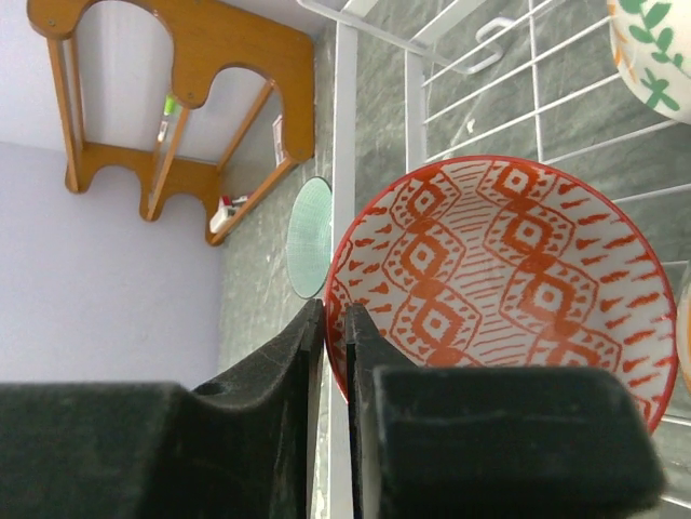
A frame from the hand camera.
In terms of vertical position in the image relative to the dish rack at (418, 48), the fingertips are further down.
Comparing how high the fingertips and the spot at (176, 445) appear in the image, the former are higher.
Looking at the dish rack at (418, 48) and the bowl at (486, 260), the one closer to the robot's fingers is the bowl.
